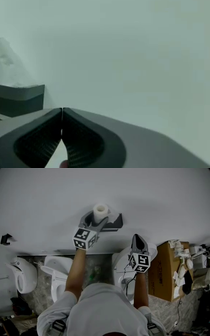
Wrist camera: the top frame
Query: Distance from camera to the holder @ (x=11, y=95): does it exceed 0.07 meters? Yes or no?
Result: Yes.
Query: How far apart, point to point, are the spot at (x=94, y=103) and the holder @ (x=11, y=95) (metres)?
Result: 0.187 meters.
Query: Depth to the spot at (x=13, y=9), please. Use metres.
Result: 0.185 meters.
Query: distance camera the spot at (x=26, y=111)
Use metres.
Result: 0.246 meters.
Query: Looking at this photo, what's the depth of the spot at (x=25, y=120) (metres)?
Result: 0.070 meters.
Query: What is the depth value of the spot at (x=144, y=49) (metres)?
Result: 0.285 meters.
